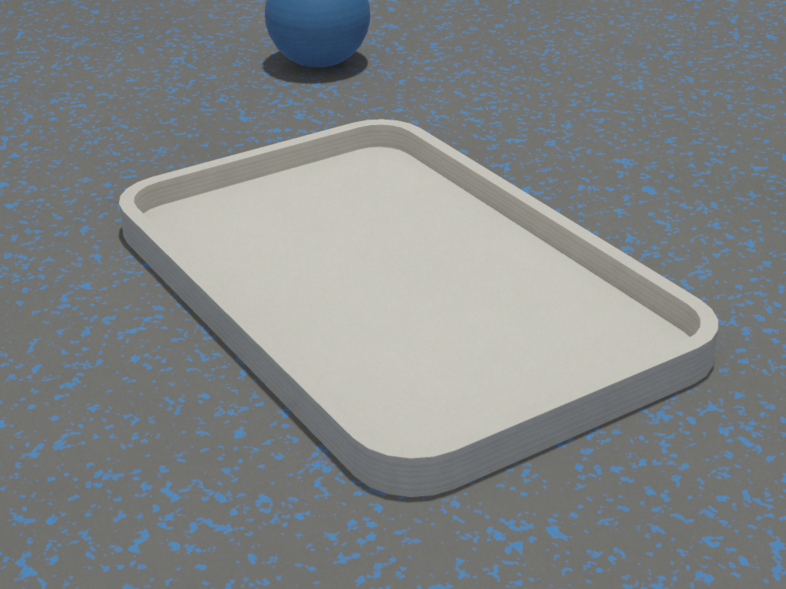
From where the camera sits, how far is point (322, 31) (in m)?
0.509

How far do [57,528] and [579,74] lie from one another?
31.0 cm

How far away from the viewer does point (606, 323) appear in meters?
0.362

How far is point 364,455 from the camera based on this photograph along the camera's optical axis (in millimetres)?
304

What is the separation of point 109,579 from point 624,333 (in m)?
0.154

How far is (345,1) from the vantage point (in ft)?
1.673

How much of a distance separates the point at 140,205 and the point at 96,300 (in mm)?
48

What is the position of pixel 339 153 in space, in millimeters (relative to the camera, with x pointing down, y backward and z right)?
(-50, -456, -19)

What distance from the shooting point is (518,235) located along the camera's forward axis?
406mm

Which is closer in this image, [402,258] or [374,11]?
[402,258]

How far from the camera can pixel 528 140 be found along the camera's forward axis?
0.472 metres

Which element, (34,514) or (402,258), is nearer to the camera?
(34,514)

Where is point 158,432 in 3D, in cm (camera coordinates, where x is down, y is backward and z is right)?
(3.5, -32.7, -5.9)

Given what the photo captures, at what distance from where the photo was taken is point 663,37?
560 millimetres

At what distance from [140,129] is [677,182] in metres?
0.197

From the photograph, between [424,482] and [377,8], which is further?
[377,8]

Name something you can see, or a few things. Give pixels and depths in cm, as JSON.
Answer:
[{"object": "tray", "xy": [414, 301], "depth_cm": 37.3}]

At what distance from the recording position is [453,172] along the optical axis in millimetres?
437
